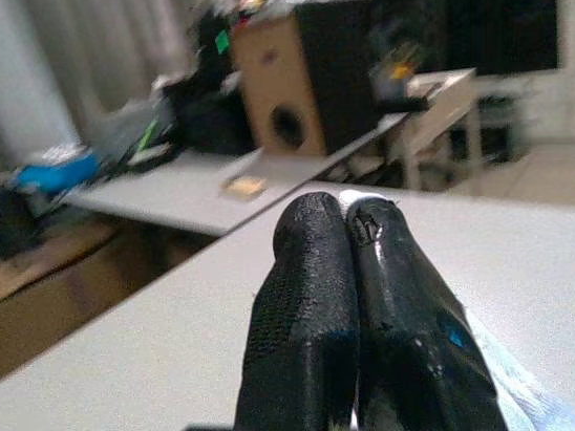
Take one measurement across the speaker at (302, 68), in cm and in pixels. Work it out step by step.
Physical size ≈ 33.1 cm
Edges: (297, 5), (311, 155)
Apparent size = √((311 − 297)² + (155 − 5)²) = 151 px
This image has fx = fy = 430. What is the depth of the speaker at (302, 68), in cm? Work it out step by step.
Distance from the camera = focal length × physical size ÷ apparent size = 430 × 33.1 ÷ 151 = 94.3 cm
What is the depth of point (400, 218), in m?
0.086
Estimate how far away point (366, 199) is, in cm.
9.0
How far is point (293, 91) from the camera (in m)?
0.979
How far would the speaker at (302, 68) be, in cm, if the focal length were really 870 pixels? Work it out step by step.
Distance from the camera = focal length × physical size ÷ apparent size = 870 × 33.1 ÷ 151 = 190.7 cm
